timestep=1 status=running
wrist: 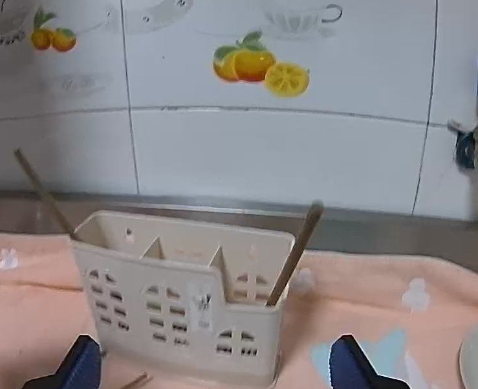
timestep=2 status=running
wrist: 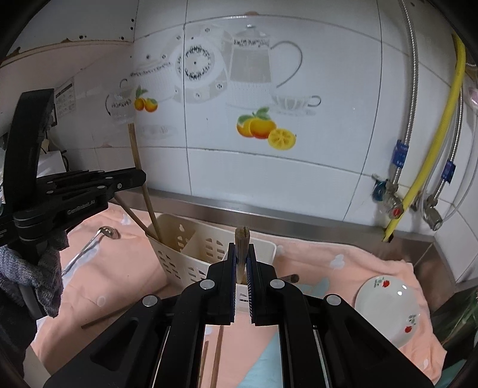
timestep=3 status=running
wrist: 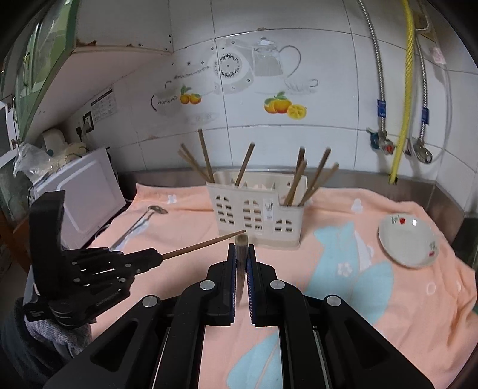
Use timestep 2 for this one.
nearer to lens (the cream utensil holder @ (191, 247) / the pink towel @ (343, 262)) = cream utensil holder
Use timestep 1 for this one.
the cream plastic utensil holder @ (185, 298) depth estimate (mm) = 312
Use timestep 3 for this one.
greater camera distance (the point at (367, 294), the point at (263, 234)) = point at (263, 234)
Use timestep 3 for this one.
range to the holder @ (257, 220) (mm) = 362
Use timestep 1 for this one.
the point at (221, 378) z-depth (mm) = 349
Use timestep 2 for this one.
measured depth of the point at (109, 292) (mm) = 286
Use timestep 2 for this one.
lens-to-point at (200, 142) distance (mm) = 323
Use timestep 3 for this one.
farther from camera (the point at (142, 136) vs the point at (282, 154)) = point at (142, 136)
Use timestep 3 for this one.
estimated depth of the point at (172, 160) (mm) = 548
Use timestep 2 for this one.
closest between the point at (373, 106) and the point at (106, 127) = point at (373, 106)
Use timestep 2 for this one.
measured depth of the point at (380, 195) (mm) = 270
